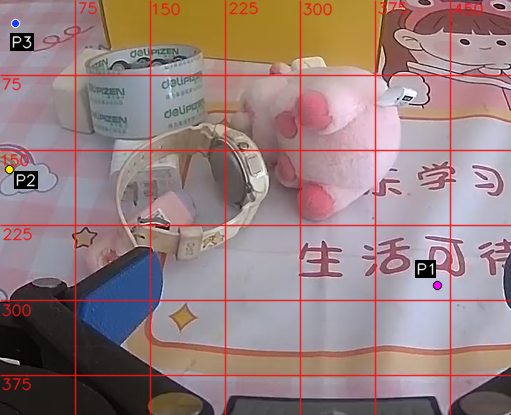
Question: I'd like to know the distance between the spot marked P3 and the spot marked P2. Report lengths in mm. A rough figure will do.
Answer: 239 mm

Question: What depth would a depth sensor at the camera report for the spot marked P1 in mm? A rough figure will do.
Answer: 282 mm

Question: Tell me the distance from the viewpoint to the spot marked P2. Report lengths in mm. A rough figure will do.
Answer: 359 mm

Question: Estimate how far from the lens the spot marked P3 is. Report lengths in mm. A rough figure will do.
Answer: 510 mm

